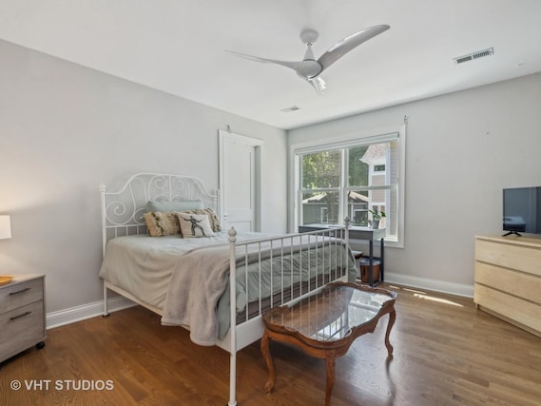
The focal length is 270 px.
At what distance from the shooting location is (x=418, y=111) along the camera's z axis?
373 centimetres

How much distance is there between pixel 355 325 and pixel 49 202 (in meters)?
2.95

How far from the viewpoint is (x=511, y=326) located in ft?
8.36

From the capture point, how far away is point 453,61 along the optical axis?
8.79ft

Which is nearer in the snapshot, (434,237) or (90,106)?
(90,106)

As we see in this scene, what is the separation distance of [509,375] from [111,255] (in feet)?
11.3

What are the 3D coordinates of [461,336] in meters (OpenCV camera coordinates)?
(1.72, 1.20, 2.39)

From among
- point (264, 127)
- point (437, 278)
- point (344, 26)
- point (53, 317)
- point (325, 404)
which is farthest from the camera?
point (264, 127)

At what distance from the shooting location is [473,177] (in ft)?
10.9

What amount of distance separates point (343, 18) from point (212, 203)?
9.30 feet

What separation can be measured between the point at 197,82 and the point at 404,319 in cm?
347

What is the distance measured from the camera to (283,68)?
2.86m

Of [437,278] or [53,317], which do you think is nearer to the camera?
[53,317]

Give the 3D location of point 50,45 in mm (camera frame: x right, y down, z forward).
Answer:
(-1965, -1417, 2555)

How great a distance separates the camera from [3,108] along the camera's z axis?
2507 millimetres

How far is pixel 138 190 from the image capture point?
334cm

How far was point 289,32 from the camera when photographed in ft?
7.43

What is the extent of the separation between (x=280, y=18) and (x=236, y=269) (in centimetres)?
188

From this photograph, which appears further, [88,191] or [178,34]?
[88,191]

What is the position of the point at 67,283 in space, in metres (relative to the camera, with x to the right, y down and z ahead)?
(-2.02, 0.81, 2.84)

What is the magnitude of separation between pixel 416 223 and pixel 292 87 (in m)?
2.52

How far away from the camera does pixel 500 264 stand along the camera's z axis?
8.80ft

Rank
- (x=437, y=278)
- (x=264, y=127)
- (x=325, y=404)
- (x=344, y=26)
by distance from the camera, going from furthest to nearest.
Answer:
(x=264, y=127) → (x=437, y=278) → (x=344, y=26) → (x=325, y=404)
